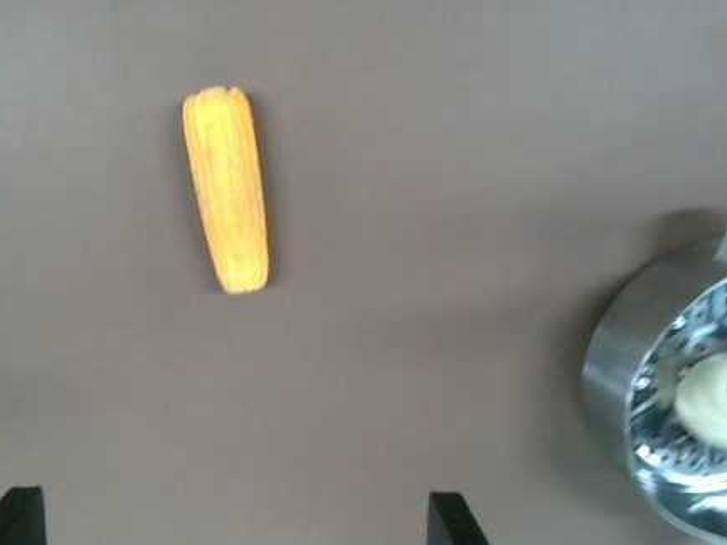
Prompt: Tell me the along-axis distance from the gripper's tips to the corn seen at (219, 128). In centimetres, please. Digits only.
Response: 32.3

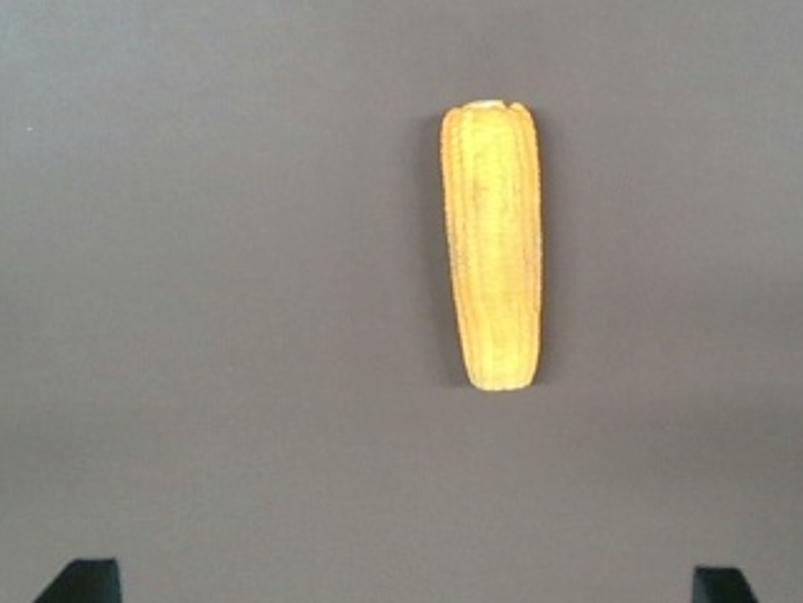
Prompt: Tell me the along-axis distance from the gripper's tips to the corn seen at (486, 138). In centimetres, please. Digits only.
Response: 34.5

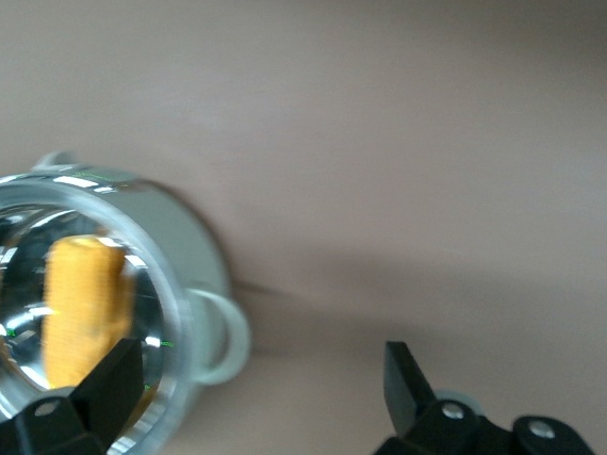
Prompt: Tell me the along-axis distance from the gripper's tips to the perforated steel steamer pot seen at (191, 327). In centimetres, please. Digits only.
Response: 12.5

